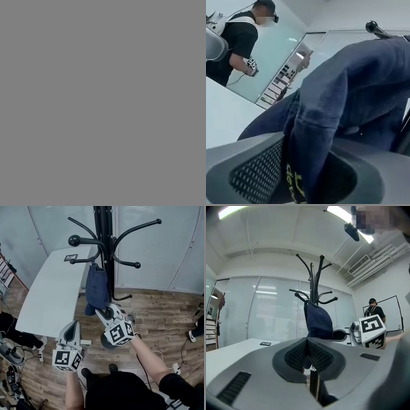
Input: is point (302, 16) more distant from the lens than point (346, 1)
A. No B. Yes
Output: B
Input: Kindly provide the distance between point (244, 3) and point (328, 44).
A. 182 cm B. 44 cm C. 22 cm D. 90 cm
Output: A
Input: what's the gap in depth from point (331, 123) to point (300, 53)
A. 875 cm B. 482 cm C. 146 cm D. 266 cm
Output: D
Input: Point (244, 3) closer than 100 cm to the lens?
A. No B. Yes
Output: A
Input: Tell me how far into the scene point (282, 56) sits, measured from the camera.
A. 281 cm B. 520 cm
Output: A
